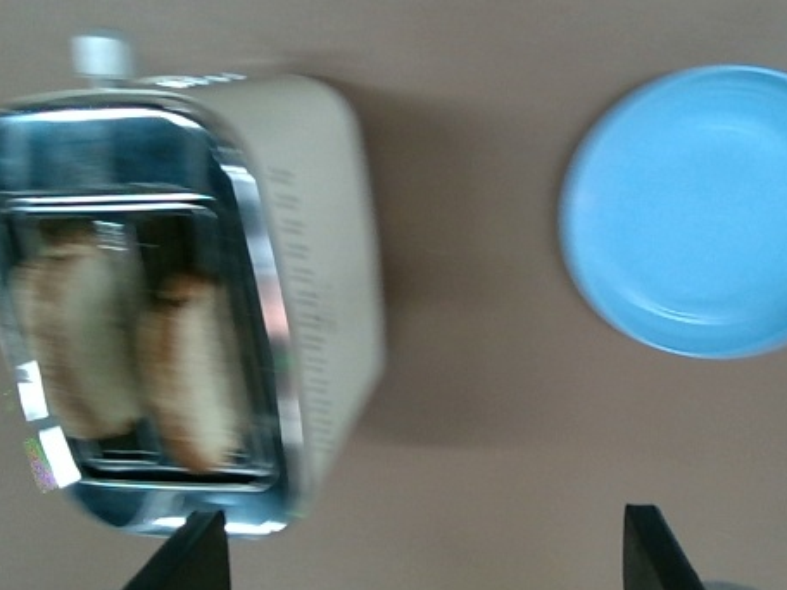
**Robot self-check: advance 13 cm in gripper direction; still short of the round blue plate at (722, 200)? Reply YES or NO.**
YES

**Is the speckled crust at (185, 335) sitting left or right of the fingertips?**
Left, I think.

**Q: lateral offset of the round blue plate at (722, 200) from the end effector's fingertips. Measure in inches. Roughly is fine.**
Just about 7 in to the right.

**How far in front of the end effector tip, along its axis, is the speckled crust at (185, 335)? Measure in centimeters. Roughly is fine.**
Looks like 15 cm.

